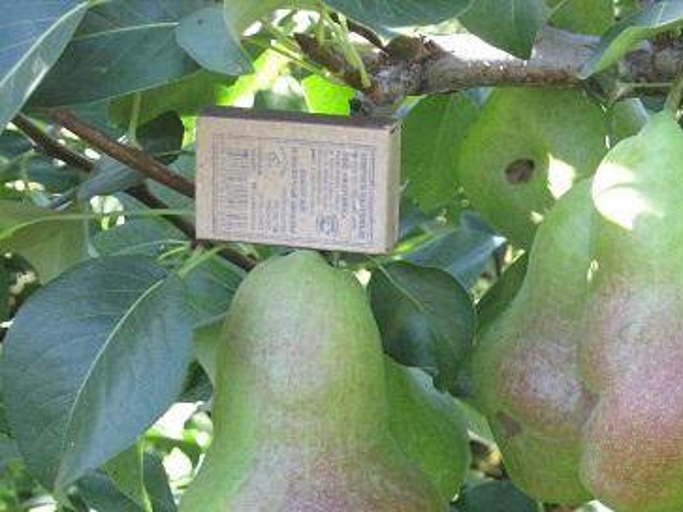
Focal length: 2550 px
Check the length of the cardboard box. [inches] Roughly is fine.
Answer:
2 in
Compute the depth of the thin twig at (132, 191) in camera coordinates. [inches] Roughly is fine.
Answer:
30 in
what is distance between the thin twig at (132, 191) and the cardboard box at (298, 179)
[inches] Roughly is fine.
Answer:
5 in
